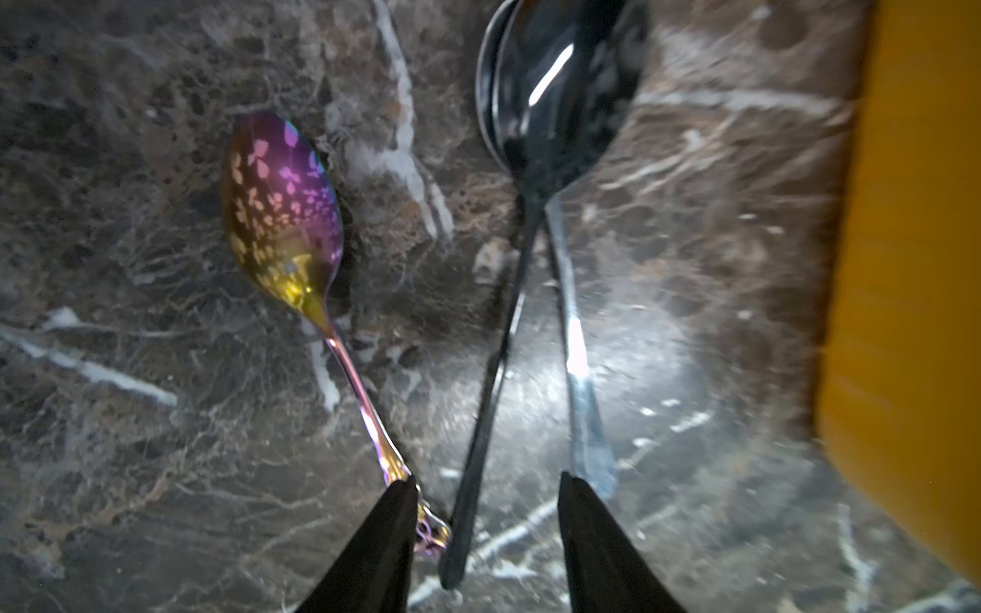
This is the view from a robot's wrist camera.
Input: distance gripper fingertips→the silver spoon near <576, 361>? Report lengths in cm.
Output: 5.7 centimetres.
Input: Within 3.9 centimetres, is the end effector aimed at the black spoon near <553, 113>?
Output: No.
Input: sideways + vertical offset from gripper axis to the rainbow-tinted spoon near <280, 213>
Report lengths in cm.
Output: Left 5.7 centimetres, up 6.4 centimetres.
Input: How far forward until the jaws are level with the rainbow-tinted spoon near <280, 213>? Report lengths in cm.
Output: 3.5 centimetres.
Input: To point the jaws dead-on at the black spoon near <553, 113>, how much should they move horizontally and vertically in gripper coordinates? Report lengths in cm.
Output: Right 1.9 centimetres, up 8.8 centimetres.
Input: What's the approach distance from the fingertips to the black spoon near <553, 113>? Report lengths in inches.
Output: 1.5 inches.
